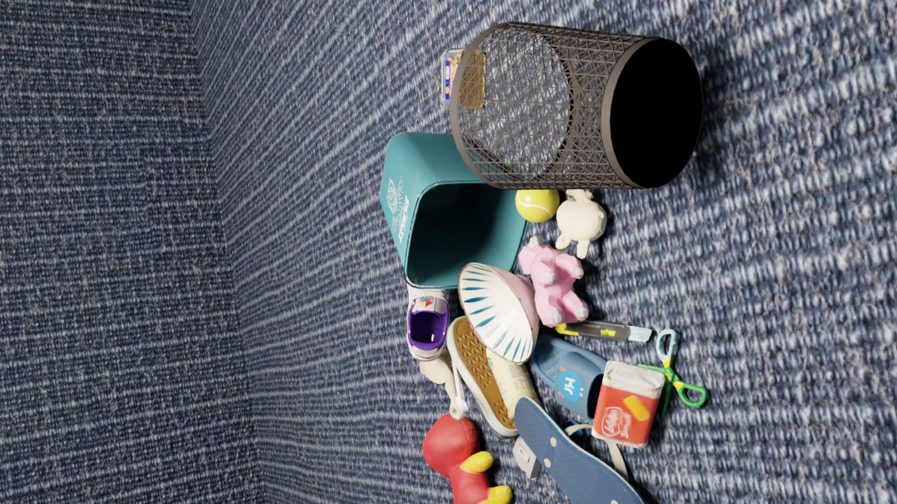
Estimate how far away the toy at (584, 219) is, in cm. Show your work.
Opposite edges: (582, 189), (582, 259)
True size across the line of sight ≈ 9.9 cm
Size in pixels = 259 - 189 = 70 px
Focal length ≈ 760 px
Distance from the camera = focal length × true size / size in pixels = 760 × 9.9 / 70 = 107.5 cm
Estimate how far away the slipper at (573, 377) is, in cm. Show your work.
Opposite edges: (530, 360), (599, 392)
True size across the line of sight ≈ 11.3 cm
Size in pixels = √((599 - 530)² + (392 - 360)²) = 76 px
Distance from the camera = focal length × true size / size in pixels = 760 × 11.3 / 76 = 113.0 cm
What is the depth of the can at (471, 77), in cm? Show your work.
Opposite edges: (463, 49), (463, 107)
True size across the line of sight ≈ 9.7 cm
Size in pixels = 107 - 49 = 58 px
Distance from the camera = focal length × true size / size in pixels = 760 × 9.7 / 58 = 127.1 cm
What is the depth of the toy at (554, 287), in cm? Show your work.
Opposite edges: (536, 235), (571, 323)
True size across the line of sight ≈ 13.9 cm
Size in pixels = √((571 - 536)² + (323 - 235)²) = 95 px
Distance from the camera = focal length × true size / size in pixels = 760 × 13.9 / 95 = 111.2 cm
